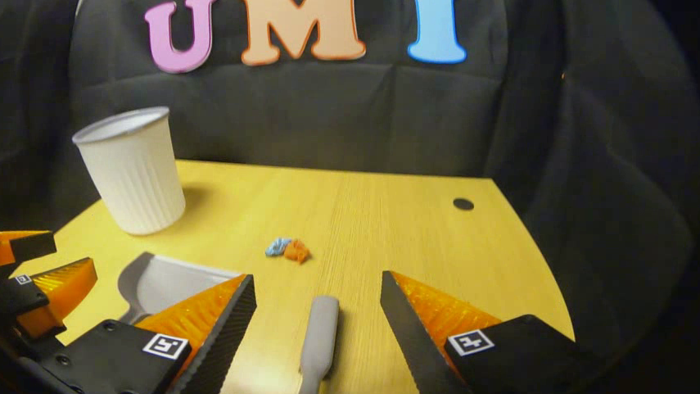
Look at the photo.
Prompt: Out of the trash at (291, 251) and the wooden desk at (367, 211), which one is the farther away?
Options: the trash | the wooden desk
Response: the wooden desk

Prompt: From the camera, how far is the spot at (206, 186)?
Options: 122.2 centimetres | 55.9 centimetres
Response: 55.9 centimetres

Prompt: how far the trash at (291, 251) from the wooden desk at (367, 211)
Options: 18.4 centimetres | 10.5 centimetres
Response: 18.4 centimetres

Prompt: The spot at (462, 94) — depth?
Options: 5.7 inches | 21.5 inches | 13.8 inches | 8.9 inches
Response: 21.5 inches

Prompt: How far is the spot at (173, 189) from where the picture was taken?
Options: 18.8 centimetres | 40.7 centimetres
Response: 40.7 centimetres

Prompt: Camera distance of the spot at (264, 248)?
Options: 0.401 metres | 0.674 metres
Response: 0.401 metres

